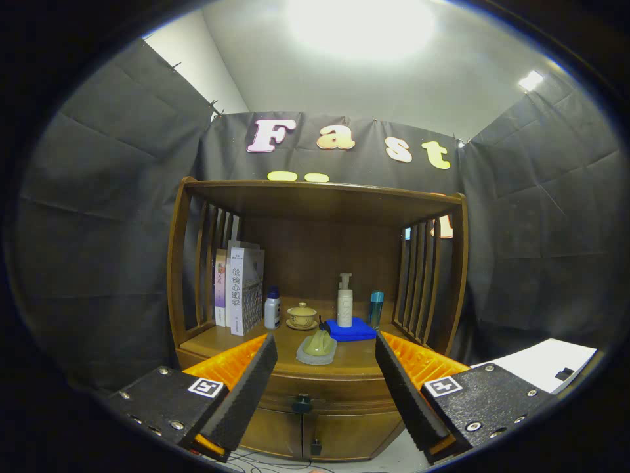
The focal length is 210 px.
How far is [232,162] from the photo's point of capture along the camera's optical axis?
1.162m

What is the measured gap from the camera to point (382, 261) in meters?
0.664

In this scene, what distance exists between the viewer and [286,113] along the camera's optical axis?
1.269m

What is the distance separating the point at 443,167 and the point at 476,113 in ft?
3.815

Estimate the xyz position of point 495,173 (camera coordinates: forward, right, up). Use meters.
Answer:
(0.845, 1.017, 0.429)

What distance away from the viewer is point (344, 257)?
0.671 meters

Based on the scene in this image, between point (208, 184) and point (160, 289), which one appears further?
point (160, 289)

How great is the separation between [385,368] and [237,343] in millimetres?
417

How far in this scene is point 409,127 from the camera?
1.236 meters

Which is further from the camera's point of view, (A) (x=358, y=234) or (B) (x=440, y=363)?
(A) (x=358, y=234)

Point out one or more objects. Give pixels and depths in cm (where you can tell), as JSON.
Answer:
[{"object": "small white bottle", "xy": [272, 309], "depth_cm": 52.1}, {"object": "pump bottle", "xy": [345, 301], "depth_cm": 56.6}, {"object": "countertop stand books", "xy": [241, 295], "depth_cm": 45.4}, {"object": "white board", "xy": [546, 364]}, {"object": "saucer", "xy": [302, 326], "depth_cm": 53.0}, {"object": "brown wooden cabinet", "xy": [319, 217]}]

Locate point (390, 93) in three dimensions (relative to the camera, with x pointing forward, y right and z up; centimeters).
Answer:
(160.1, 73.2, 167.2)

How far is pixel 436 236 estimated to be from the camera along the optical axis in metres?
0.424

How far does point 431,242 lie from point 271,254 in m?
0.477

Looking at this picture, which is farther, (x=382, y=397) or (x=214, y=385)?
(x=382, y=397)

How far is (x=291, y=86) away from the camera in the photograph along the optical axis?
1.836 m

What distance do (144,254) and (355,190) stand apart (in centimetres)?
95.9

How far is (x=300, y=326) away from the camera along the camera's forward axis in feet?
1.738
